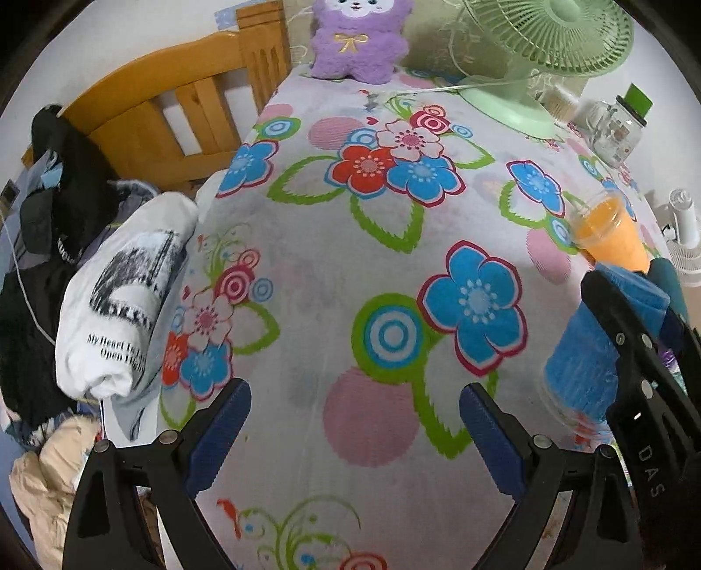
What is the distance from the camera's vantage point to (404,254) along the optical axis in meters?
0.187

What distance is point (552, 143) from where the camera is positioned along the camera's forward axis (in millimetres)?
265

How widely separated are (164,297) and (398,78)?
0.478m

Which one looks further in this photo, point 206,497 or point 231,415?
point 206,497

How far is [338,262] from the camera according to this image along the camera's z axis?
18.4 centimetres

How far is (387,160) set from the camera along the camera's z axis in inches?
8.79

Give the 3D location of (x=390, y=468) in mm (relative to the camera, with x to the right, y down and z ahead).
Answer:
(22, 96, 138)

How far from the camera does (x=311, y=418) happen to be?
0.487ft

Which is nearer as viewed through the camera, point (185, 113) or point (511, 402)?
point (511, 402)

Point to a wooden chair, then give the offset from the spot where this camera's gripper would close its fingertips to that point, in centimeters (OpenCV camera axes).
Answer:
(175, 118), offset (-39.5, -45.1, 25.7)

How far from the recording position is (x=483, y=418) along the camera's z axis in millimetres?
88

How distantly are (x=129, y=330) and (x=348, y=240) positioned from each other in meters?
0.284

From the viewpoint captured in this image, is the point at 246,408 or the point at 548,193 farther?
the point at 548,193

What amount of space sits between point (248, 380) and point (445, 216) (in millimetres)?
189

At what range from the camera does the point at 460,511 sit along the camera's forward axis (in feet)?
0.411

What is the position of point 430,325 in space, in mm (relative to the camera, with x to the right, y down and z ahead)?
(50, 12, 169)

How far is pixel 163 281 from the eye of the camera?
1.024 feet

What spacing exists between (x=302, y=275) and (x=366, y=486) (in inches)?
5.61
